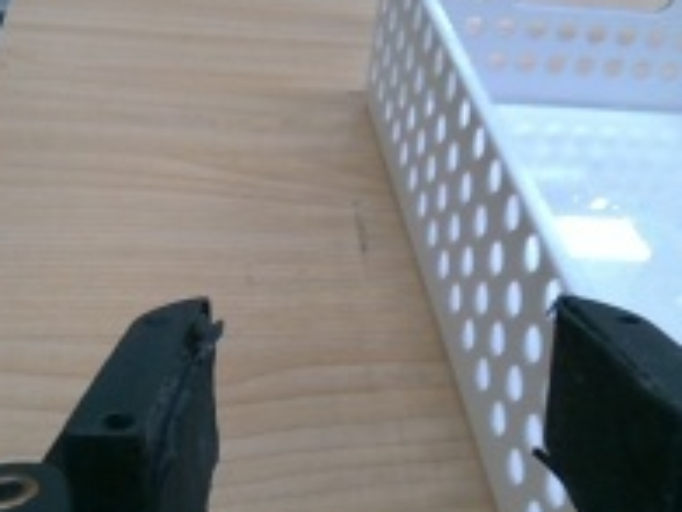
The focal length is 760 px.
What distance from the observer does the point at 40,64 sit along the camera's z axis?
341 millimetres

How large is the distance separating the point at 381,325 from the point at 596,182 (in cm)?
13.7

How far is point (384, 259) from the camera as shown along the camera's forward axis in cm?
28.2

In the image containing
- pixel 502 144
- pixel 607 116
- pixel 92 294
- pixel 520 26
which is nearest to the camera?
pixel 502 144

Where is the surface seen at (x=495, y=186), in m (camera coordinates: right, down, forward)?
(0.040, -0.018, 0.201)

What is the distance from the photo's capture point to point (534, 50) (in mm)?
357

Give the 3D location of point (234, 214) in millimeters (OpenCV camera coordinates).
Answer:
(-40, -15, 287)

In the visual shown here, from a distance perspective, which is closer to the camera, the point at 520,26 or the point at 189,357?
the point at 189,357

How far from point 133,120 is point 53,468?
274mm

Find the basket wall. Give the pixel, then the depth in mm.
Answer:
(474, 245), 219 mm

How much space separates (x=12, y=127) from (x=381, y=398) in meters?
0.189

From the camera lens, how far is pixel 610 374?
8.7 cm

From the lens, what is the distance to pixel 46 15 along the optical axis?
0.375 metres

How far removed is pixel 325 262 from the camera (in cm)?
27.5

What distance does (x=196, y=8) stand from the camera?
1.322 ft

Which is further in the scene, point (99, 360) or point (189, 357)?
point (99, 360)

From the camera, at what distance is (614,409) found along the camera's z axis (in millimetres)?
85

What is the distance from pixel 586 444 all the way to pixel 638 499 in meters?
0.012
